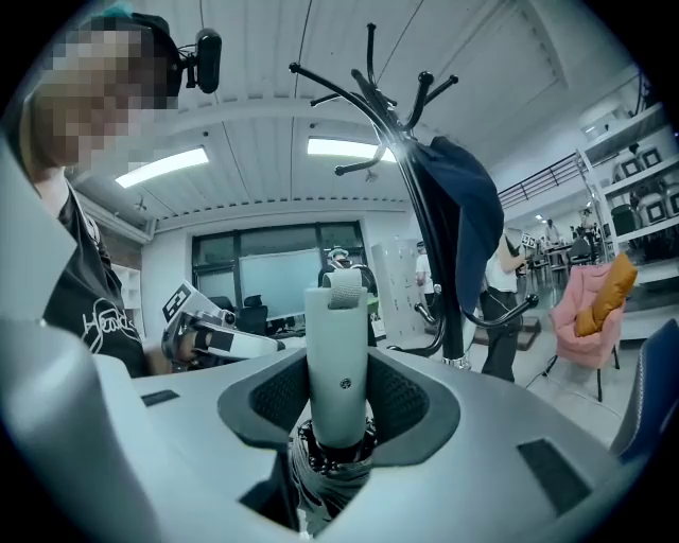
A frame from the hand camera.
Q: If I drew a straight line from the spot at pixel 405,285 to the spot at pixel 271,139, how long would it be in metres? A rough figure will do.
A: 3.0
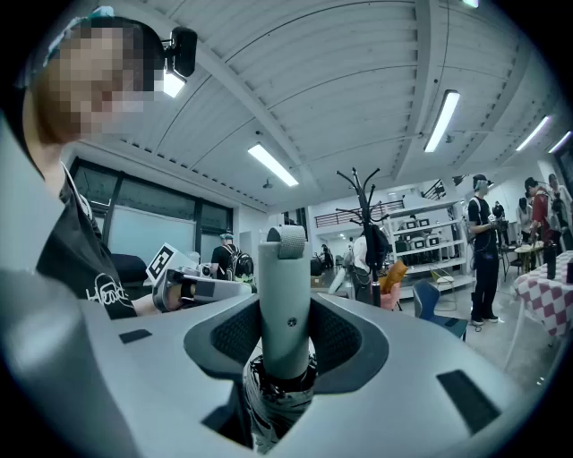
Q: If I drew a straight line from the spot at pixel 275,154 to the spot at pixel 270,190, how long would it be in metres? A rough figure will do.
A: 1.4
